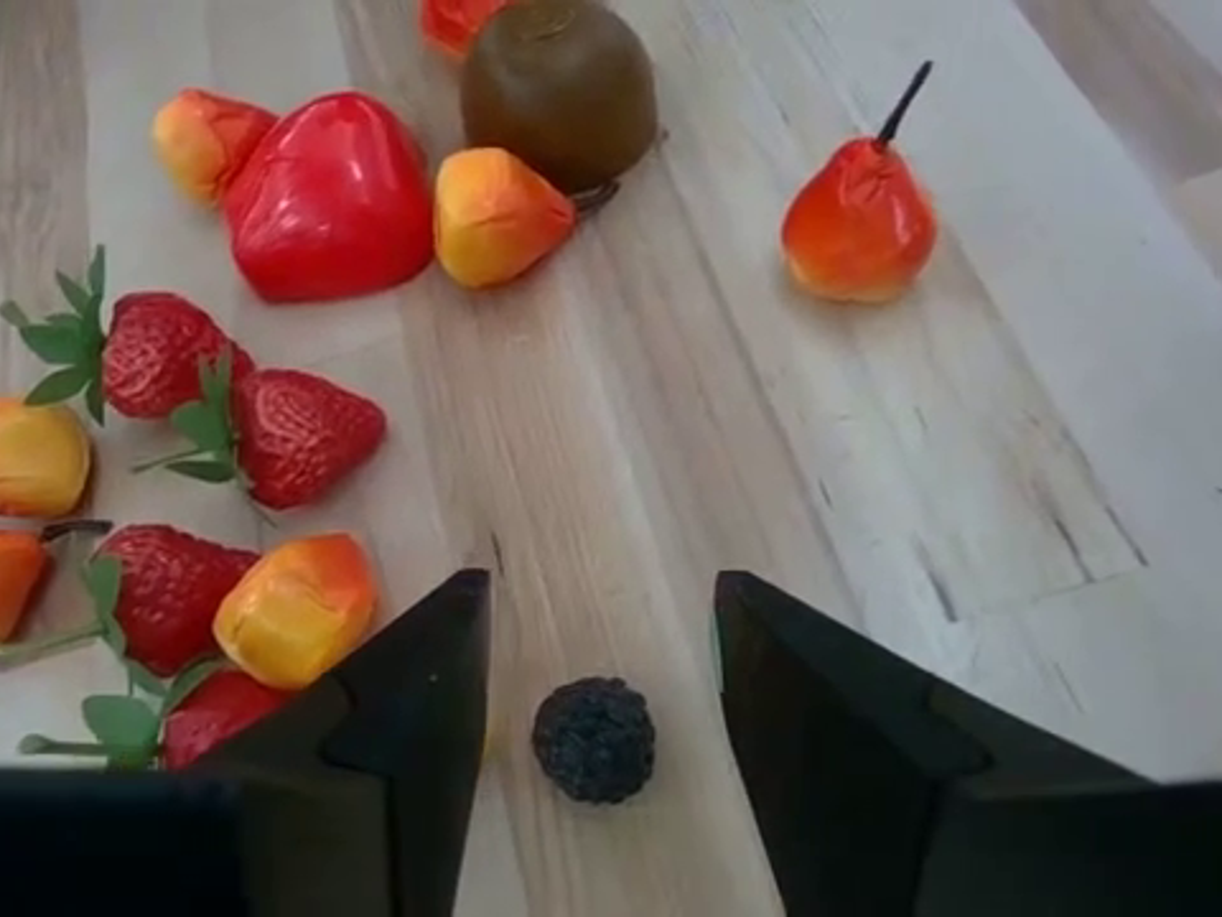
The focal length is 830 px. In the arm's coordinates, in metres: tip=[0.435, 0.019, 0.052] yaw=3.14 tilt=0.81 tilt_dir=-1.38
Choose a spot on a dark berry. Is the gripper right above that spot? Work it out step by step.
Dark berry: pixel (596, 739)
Spot straight below the gripper: (642, 684)
Error right in the image ≈ -0.008 m
Error up in the image ≈ -0.012 m
Image right, in the arm's axes = (cos(yaw), sin(yaw)) = (cos(3.14), sin(3.14)) = (-1.000, 0.002)
Image up, in the arm's axes = (-sin(yaw), cos(yaw)) = (-0.002, -1.000)
Move = error right × image right + error up × image up = -0.008 × (-1.000, 0.002) + (-0.012) × (-0.002, -1.000) = (0.008, 0.012) m
New position = tip + move = (0.435, 0.019) + (0.008, 0.012) = (0.443, 0.031) m
Distance to move = √(0.008² + 0.012²) = 0.014 m
Lined up (within 0.02 m)? 0.014 < 0.02, so yes
